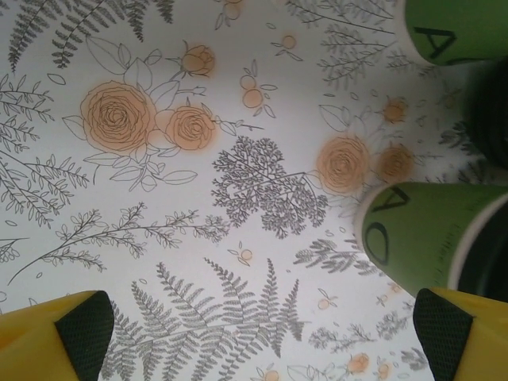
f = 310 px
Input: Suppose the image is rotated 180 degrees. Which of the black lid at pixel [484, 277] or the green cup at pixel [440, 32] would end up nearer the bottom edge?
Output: the green cup
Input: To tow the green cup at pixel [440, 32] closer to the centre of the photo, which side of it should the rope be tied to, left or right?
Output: left
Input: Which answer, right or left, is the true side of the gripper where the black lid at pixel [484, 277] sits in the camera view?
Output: right
